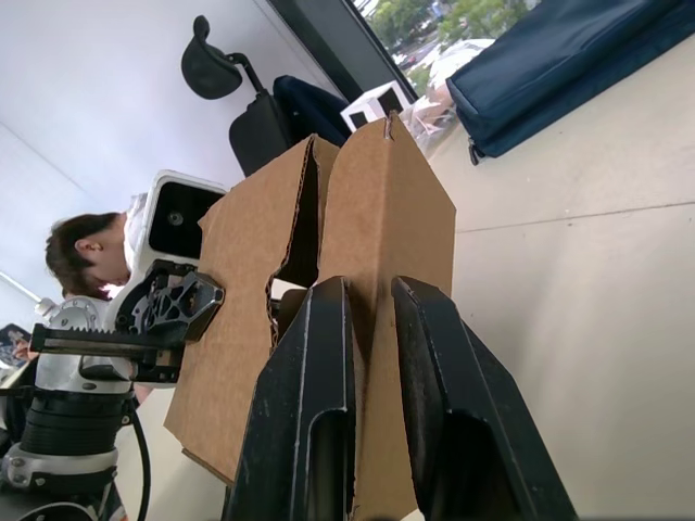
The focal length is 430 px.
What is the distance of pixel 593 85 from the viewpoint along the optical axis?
38.8 cm

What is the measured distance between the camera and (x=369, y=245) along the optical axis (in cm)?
10.4

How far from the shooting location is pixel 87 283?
112.6 cm

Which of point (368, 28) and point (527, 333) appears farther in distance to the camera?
point (368, 28)

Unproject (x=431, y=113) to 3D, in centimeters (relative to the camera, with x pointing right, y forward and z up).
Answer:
(10.9, 55.9, 19.0)

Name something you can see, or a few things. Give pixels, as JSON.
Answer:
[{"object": "person", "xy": [80, 251]}]

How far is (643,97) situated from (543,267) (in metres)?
0.177

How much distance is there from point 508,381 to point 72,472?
0.292 meters

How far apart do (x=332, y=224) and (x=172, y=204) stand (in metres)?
0.146

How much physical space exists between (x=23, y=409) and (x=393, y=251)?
0.326 meters

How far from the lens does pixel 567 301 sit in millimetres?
245

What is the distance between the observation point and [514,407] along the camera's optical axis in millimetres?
62

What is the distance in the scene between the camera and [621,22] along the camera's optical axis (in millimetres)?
361

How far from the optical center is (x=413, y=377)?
0.240 ft

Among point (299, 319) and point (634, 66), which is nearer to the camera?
point (299, 319)

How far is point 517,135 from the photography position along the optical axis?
414 mm

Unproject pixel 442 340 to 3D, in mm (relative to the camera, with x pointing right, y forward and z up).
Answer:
(15, 69, -14)

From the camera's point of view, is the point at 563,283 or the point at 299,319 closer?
the point at 299,319
